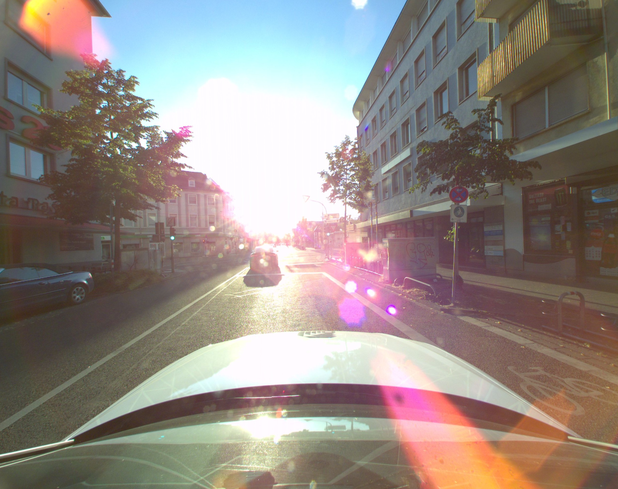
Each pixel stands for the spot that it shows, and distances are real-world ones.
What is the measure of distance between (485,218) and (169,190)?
14155 millimetres

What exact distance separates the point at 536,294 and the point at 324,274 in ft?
25.7

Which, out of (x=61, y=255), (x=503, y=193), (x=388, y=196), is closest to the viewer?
(x=503, y=193)

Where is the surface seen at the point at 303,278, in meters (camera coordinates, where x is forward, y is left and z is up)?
(10.42, 0.42, -1.57)

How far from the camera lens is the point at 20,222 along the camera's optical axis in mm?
8655

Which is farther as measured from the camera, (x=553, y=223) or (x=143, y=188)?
(x=143, y=188)

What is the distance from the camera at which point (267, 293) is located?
23.8 ft

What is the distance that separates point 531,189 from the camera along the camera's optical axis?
8.32 m

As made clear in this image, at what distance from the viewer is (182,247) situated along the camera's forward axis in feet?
125

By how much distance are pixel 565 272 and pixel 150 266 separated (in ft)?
57.0

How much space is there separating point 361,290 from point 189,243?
125 ft

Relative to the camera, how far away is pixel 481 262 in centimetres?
1173

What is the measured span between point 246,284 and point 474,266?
10.6m

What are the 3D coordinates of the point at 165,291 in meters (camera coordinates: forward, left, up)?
(8.51, 5.43, -1.77)

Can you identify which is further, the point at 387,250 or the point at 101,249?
the point at 101,249

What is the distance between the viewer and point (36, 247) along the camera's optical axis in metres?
10.3

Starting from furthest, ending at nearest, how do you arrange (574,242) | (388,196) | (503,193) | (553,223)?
(388,196), (503,193), (553,223), (574,242)

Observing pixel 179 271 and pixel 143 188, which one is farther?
pixel 179 271

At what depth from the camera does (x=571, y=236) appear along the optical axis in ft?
23.6

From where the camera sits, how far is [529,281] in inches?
295

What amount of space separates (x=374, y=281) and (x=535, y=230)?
19.4ft

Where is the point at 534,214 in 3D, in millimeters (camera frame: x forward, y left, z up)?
(8275, -7916, 1008)

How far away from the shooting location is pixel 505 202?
929cm
